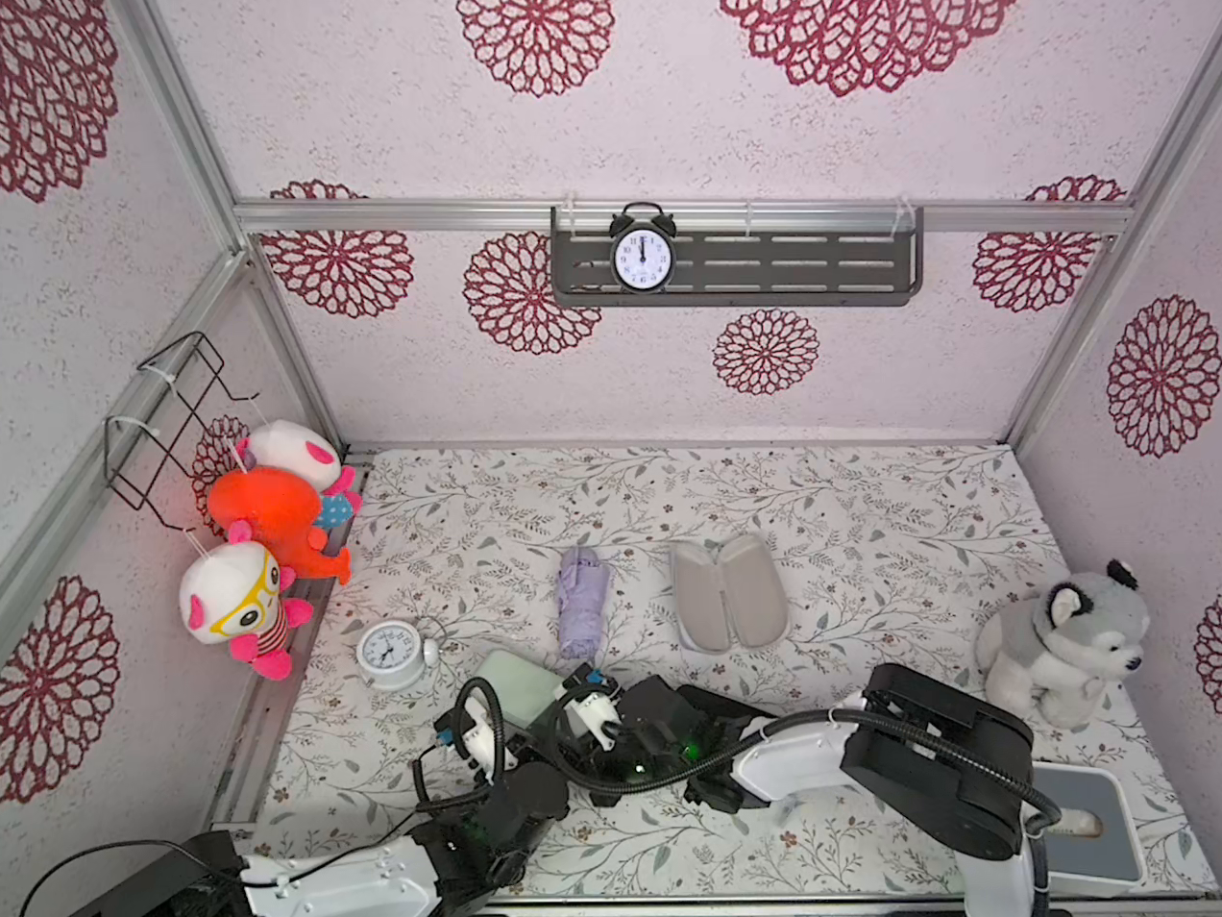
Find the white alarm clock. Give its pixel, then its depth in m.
(390, 655), 0.945 m
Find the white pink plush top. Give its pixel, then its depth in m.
(310, 453), 0.960 m
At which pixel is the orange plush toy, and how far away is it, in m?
(257, 503), 0.912 m
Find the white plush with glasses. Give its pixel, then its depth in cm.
(233, 592), 81.9 cm
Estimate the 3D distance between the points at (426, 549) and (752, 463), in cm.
55.4
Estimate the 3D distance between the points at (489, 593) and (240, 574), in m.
0.33
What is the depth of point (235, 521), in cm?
85.1
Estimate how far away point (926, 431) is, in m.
1.28
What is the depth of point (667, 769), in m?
0.75
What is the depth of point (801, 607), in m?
1.04
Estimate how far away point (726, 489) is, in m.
1.19
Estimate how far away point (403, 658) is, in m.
0.94
